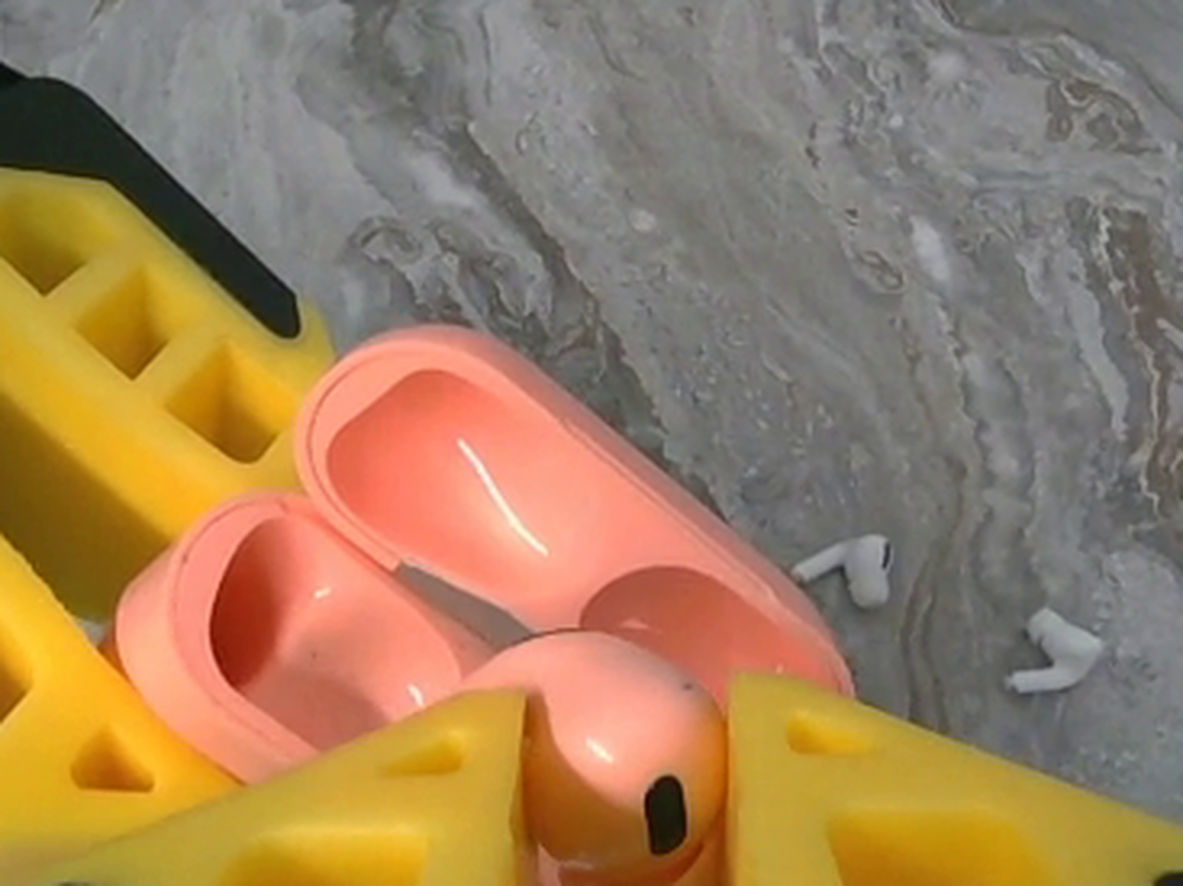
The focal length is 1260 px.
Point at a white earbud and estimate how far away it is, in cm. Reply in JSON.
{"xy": [1075, 652], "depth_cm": 38.6}
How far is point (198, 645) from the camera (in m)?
0.101
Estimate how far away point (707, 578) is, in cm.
11.6
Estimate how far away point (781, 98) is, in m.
0.547
